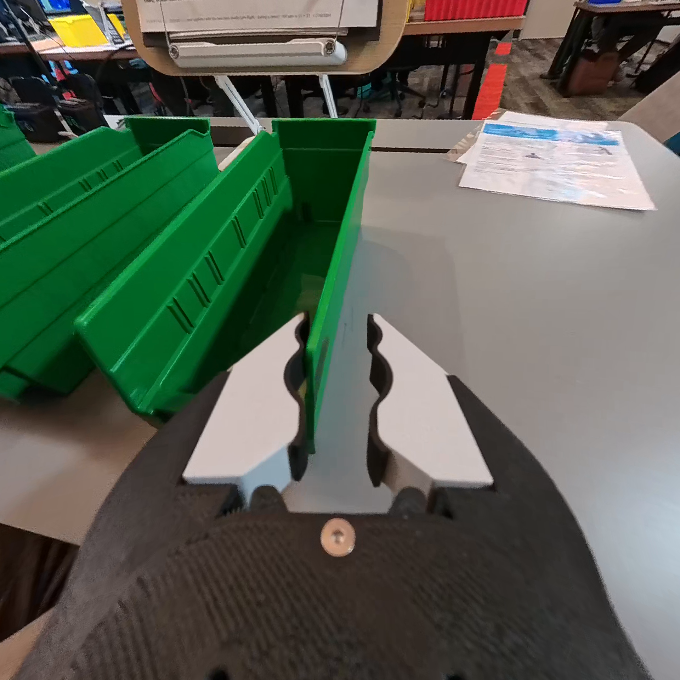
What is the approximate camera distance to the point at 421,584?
4.4 cm

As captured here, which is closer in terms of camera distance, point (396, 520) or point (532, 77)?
point (396, 520)

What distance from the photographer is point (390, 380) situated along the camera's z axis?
0.09 metres

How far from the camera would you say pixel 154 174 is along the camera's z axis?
24.6 cm

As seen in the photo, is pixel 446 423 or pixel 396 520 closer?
pixel 396 520

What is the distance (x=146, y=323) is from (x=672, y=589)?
0.937ft

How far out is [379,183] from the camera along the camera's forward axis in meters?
0.42

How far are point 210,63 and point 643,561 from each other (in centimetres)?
57.7

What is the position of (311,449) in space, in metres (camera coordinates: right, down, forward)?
(-0.017, 0.065, 0.169)

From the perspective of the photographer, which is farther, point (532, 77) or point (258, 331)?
point (532, 77)

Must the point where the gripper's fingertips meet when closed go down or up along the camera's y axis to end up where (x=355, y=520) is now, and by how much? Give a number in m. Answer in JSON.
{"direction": "down", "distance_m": 0.047}

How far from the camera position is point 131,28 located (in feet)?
1.15

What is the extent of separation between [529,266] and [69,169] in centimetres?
45.1

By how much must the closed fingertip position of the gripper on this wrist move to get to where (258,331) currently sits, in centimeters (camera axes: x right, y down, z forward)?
(-7.0, 0.7, 9.2)

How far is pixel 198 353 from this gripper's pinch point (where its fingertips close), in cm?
9.6

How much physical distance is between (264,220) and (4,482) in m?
0.26

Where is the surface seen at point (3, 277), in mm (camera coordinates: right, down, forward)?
(-192, -36, 163)

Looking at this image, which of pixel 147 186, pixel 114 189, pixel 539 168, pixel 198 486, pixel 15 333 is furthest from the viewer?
pixel 539 168

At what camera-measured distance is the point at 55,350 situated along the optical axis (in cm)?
19.8

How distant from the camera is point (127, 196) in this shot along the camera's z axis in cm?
22.5

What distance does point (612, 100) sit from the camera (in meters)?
2.92

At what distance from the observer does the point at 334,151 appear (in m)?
0.29

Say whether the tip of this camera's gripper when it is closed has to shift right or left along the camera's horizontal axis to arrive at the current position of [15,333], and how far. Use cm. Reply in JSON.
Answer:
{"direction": "left", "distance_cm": 19.7}

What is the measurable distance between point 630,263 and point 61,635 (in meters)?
0.43

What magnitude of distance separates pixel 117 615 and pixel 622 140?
75.4 cm

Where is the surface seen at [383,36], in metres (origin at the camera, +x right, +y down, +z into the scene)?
(0.047, -0.329, 0.309)

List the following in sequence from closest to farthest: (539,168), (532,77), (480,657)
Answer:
(480,657), (539,168), (532,77)
